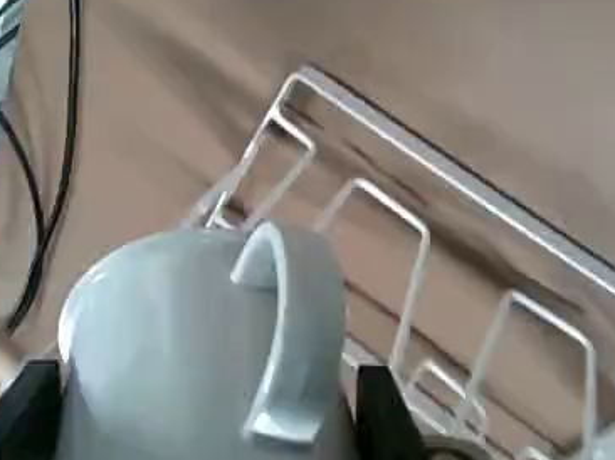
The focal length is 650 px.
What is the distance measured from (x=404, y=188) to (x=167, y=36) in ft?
0.482

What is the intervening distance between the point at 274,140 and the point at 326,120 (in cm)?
3.3

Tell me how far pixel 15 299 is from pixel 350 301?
0.950 ft

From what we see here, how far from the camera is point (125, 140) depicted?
1.252 feet

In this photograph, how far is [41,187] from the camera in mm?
429

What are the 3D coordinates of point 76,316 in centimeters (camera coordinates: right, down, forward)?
(-5.6, 2.1, 15.6)

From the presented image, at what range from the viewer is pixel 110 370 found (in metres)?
0.137

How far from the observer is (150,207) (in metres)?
0.402

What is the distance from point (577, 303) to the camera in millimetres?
322

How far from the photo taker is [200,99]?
347mm

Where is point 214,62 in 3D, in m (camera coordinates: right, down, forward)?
(-0.049, -0.087, 0.332)

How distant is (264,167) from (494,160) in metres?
0.119

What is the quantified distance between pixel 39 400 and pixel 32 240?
366 mm

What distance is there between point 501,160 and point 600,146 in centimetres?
4.0

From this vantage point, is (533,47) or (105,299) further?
(533,47)

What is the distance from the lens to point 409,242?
34.2 centimetres

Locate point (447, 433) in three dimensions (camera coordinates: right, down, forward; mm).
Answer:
(79, 115, 391)

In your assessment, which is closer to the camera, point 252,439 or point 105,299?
point 252,439

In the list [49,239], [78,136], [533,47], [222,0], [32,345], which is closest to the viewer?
[533,47]

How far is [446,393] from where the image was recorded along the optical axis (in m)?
0.381

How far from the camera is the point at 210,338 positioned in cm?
13.7

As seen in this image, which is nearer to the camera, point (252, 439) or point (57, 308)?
point (252, 439)

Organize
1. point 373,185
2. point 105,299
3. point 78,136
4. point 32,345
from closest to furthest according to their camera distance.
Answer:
point 105,299 < point 373,185 < point 78,136 < point 32,345
